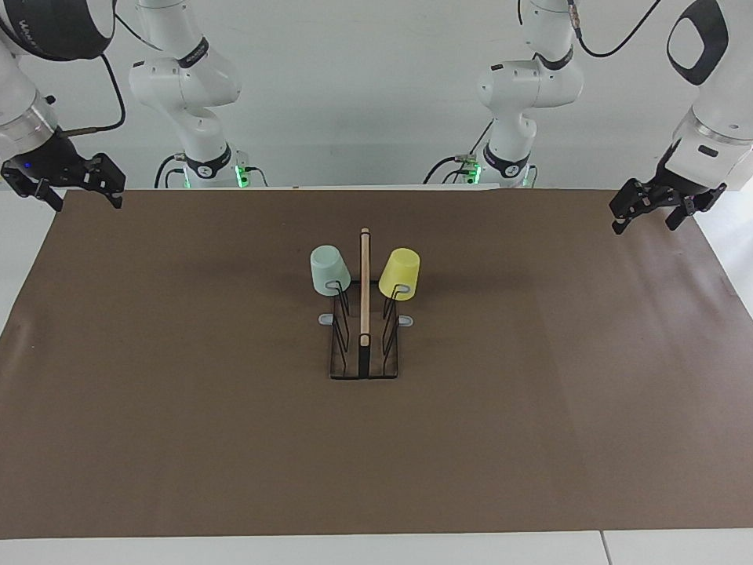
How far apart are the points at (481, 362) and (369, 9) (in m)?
1.145
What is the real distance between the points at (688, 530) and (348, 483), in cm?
56.7
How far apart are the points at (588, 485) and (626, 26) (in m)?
1.460
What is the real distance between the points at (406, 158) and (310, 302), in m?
1.106
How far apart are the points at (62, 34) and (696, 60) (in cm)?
72.3
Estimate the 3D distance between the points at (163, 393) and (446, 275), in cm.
64.1
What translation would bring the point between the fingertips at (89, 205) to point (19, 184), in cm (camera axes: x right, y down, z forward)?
-5.7, -1.8, -7.3
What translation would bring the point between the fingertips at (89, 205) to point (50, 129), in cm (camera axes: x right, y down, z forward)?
4.3, -6.8, -16.0
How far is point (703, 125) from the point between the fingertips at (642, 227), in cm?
22.0
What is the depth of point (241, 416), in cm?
89.7
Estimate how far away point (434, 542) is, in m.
0.780
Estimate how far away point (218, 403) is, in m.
0.909
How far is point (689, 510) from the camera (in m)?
0.814
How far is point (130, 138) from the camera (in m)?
1.836
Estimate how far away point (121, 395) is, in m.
0.914
